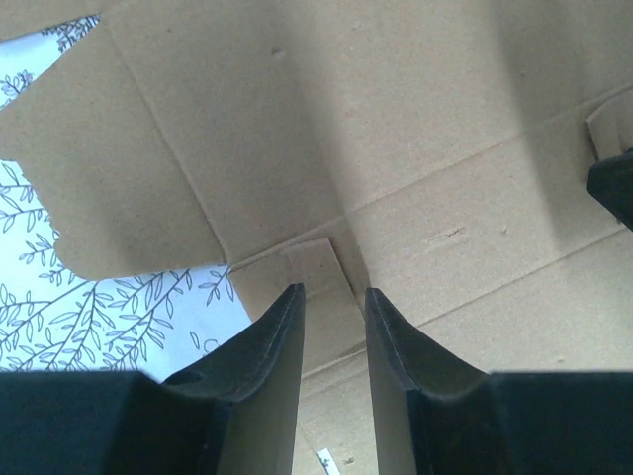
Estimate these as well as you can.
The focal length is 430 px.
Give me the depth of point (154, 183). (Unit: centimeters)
Somewhere near 14.8 centimeters.
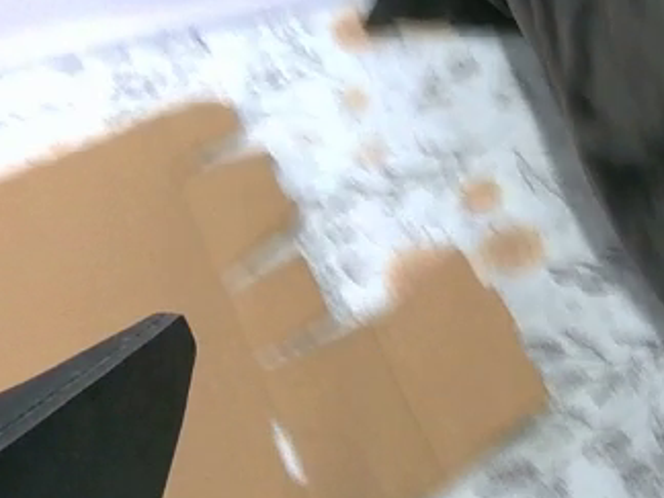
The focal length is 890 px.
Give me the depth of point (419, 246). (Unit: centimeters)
Somewhere near 40.5 centimeters.
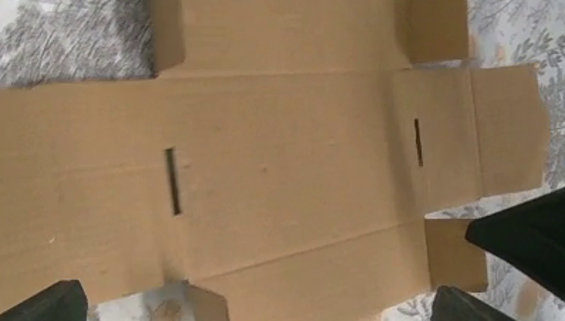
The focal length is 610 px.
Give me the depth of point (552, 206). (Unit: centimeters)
Somewhere near 31.5 centimeters.
